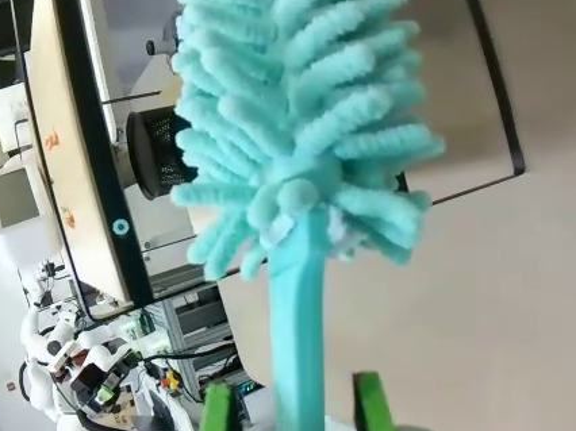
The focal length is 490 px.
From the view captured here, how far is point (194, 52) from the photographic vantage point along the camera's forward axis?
0.132 metres

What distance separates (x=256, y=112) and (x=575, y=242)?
1.287ft

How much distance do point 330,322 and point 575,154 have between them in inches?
24.47

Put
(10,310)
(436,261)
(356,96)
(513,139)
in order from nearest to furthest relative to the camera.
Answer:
1. (356,96)
2. (513,139)
3. (436,261)
4. (10,310)

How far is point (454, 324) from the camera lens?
0.592 metres

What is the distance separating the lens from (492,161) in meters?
0.468

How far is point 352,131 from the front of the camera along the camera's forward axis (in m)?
0.122

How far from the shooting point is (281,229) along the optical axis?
0.123 meters

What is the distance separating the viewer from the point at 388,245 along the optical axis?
0.127 meters

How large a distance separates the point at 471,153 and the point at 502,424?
343mm

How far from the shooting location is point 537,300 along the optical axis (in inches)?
18.09

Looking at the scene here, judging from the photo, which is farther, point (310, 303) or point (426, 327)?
point (426, 327)

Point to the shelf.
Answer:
(70, 127)

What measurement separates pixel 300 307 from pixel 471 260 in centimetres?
46.1

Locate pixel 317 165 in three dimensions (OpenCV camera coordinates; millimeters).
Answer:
(7, -13, 123)

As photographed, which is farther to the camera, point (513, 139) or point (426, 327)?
point (426, 327)

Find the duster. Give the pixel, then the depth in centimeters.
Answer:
[295, 88], 12.3 centimeters

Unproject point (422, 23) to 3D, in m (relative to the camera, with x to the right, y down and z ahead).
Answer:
(0.145, -0.210, 0.496)

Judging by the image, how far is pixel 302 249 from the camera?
12.3 centimetres
